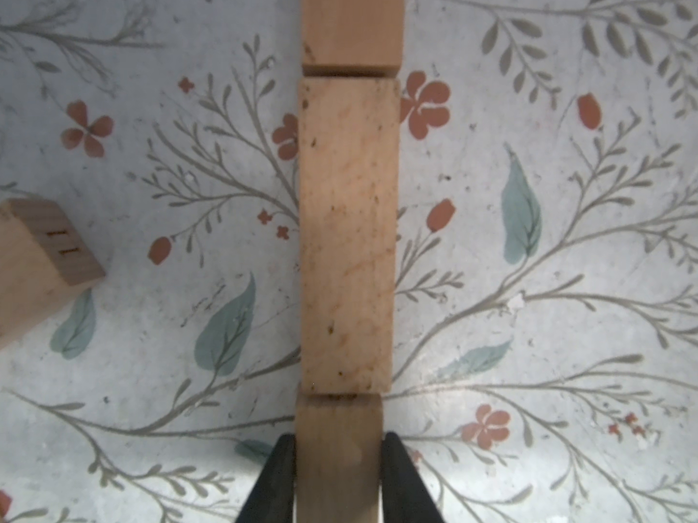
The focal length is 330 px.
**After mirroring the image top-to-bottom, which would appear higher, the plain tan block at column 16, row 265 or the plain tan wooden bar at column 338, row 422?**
the plain tan wooden bar

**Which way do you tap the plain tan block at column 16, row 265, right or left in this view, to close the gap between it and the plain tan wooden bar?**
right

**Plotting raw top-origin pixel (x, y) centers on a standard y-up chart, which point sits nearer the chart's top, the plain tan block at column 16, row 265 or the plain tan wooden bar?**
the plain tan wooden bar

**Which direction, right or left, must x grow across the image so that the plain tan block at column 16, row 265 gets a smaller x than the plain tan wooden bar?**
right

